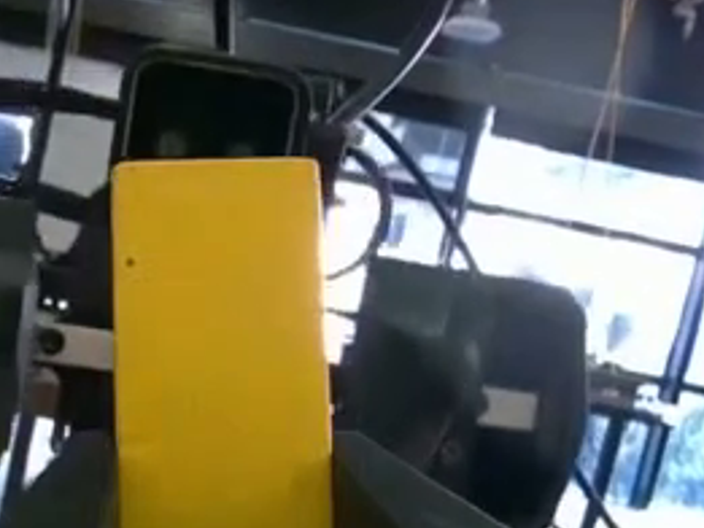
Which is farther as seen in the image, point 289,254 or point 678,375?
point 678,375

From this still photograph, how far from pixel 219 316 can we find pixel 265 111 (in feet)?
0.450

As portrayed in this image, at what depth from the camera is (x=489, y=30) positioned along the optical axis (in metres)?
4.184

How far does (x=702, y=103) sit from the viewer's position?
173.16 inches

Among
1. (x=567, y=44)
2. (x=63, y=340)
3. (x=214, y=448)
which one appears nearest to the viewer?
(x=214, y=448)

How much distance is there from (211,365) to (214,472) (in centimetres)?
1.2

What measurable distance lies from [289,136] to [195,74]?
0.029 metres

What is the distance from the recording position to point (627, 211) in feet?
14.371

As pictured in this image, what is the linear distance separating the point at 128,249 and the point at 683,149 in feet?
14.973

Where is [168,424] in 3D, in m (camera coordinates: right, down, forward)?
(-0.021, 0.018, 0.097)

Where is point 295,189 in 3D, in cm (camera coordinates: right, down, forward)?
(-0.7, -0.8, 10.3)

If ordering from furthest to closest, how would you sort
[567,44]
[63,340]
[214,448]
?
[567,44] → [63,340] → [214,448]

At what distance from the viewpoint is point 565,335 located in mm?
212

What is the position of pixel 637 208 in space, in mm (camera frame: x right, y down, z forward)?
(1255, -239, 4384)

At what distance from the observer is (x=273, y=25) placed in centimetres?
398.0

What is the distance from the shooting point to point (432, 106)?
13.963 feet

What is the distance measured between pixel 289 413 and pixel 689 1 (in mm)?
4672

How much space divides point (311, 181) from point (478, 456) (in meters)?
0.114

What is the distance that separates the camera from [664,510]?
14.154 ft

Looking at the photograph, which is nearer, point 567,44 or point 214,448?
point 214,448

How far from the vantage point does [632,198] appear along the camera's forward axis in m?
4.382

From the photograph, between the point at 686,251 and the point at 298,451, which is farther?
the point at 686,251

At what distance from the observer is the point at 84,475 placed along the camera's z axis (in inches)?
3.42
